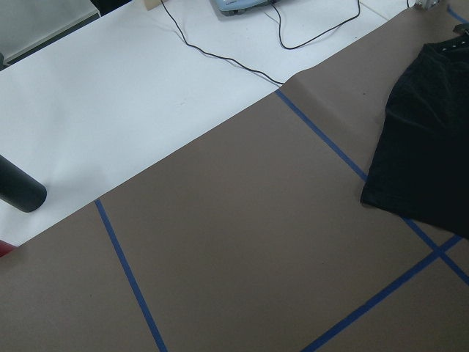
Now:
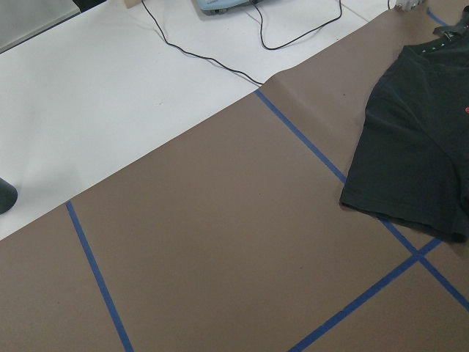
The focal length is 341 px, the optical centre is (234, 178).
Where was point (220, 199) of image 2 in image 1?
[243, 197]
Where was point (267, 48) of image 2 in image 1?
[286, 47]
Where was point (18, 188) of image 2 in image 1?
[47, 187]
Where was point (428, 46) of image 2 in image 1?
[448, 44]
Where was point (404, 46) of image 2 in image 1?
[424, 44]
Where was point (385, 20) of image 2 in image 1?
[405, 19]
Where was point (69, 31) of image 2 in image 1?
[92, 33]
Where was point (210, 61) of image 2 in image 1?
[229, 61]
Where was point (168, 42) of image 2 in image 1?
[188, 43]
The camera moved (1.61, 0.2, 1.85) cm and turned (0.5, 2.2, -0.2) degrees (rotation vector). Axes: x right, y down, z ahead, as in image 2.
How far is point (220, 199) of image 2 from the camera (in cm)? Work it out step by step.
Match in image 1: (243, 197)
Lens distortion: small
Corrected for the turn = (243, 197) rotated by (-0.5, -2.2, 0.2) degrees = (230, 200)
Shift in x = 230 - 220 = 10 px
Pixels from centre = 230 - 234 = -4 px
Depth = (focal length · move right - pixels from centre · move ahead) / shift = (341 · 1.61 - (-4) · 1.85) / 10 = (549.01 - (-7.4)) / 10 = 556.41 / 10 = 55.6 cm
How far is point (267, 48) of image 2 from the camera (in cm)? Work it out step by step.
Match in image 1: (286, 47)
Lens distortion: small
Corrected for the turn = (286, 47) rotated by (-0.5, -2.2, 0.2) degrees = (273, 51)
Shift in x = 273 - 267 = 6 px, too small to triangulate
Depth ≈ 87.5 cm
